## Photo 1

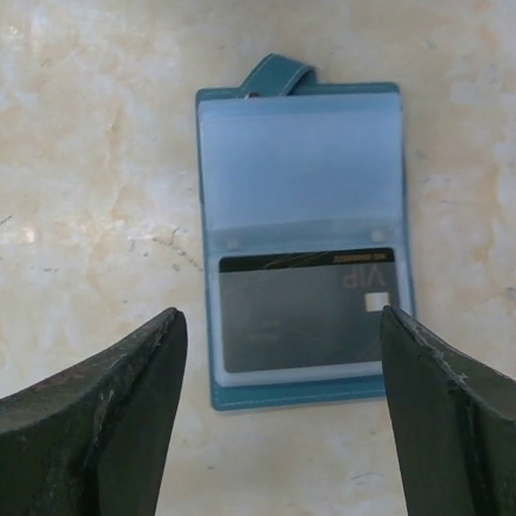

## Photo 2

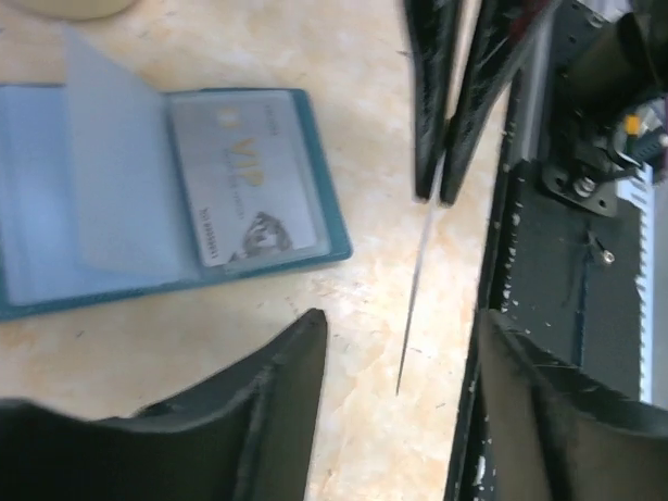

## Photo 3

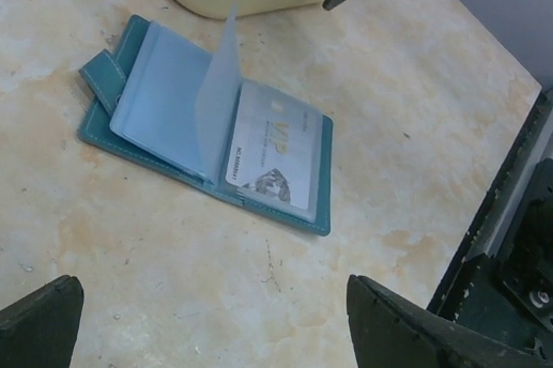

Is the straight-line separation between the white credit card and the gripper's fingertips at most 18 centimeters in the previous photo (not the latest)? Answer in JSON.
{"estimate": true}

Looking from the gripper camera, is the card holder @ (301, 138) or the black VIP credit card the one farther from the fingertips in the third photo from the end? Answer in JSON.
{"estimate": "card holder"}

